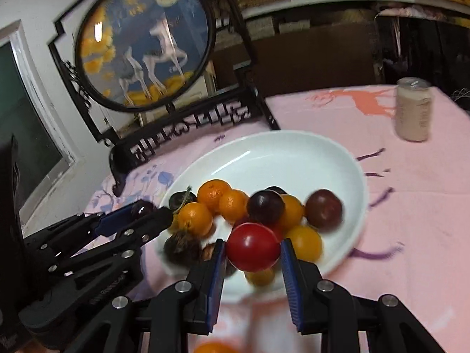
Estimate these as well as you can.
> i need the depth for the orange-yellow fruit at 233,201
From the viewpoint of this photo, the orange-yellow fruit at 233,201 is 23.4 cm away.
> i need the depth for the orange fruit at 194,216
From the viewpoint of this photo, the orange fruit at 194,216 is 23.0 cm away.
> i need the depth for the white plate
From the viewpoint of this photo, the white plate is 29.2 cm away.
> i need the depth for the can
From the viewpoint of this photo, the can is 23.0 cm away.
> How wide does the orange fruit at 194,216 measure?
From the image, the width of the orange fruit at 194,216 is estimated at 4.0 cm.
> Say how far the orange-yellow fruit at 233,201 is from the can at 414,103.
Measured point to point, the orange-yellow fruit at 233,201 and the can at 414,103 are 28.3 cm apart.
> Measure the straight-line distance from the orange fruit at 194,216 to the white plate at 302,162.
As the crow flies, the orange fruit at 194,216 to the white plate at 302,162 is 15.9 cm.
